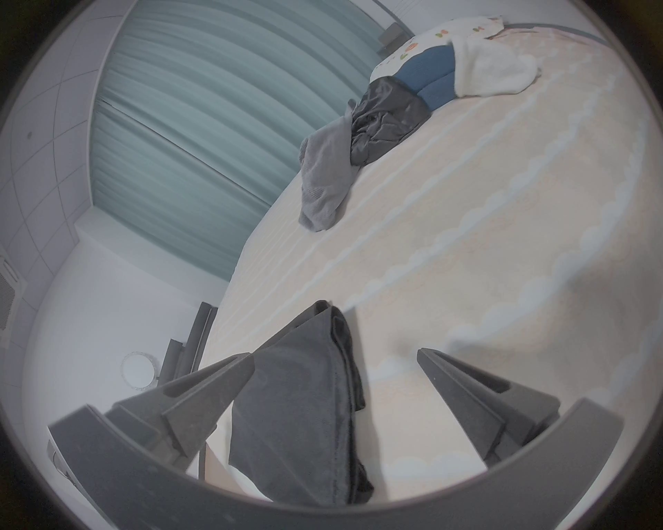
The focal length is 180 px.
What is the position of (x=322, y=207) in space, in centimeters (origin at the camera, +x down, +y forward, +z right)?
(-9.8, 29.8, -1.4)

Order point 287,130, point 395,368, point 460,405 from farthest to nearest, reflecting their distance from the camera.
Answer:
point 287,130 → point 395,368 → point 460,405

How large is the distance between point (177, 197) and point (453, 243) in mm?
2297

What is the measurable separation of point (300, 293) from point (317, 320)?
12.1 centimetres

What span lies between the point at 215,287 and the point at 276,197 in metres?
1.75

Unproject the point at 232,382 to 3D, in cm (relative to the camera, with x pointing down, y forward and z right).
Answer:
(5.4, 6.6, -4.5)

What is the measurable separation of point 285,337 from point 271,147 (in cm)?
150.0

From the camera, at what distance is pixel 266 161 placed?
130.6cm

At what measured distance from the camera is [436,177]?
0.566 ft

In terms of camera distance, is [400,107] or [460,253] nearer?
[460,253]

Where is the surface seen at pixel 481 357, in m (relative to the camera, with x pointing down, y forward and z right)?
(0.056, 0.081, 0.091)

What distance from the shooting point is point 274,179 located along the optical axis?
1429mm

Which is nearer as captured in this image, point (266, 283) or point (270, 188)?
point (266, 283)

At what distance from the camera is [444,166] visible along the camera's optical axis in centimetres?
16.9

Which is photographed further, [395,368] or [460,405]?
[395,368]

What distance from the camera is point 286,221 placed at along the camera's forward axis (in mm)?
633

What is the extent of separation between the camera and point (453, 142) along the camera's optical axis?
17.0cm

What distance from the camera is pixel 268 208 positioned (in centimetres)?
163.6

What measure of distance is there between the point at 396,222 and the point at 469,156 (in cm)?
11.4

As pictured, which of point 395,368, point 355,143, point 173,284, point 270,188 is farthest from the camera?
point 173,284

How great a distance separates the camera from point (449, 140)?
0.582ft

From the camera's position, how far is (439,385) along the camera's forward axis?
67 millimetres

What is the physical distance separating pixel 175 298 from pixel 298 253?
8.620ft
